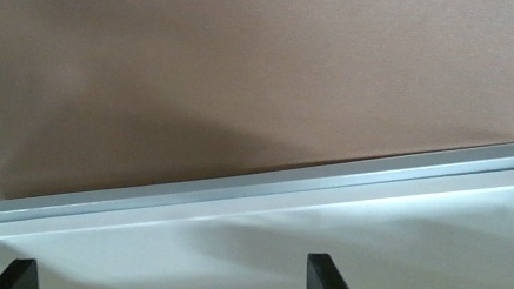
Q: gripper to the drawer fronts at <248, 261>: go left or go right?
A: right
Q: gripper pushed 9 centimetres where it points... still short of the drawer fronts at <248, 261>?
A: no
